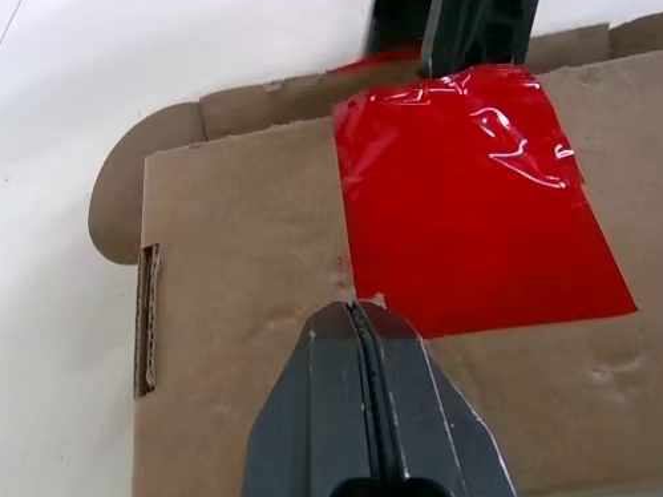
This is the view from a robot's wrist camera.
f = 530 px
Q: Do you know how wide the red tape at pixel <476, 196> is? No need to be exact. Spell it out.
A: Two inches
Q: From the camera, how far is the red tape at pixel <476, 196>? No need to be exact. Spell it out.
A: Four inches
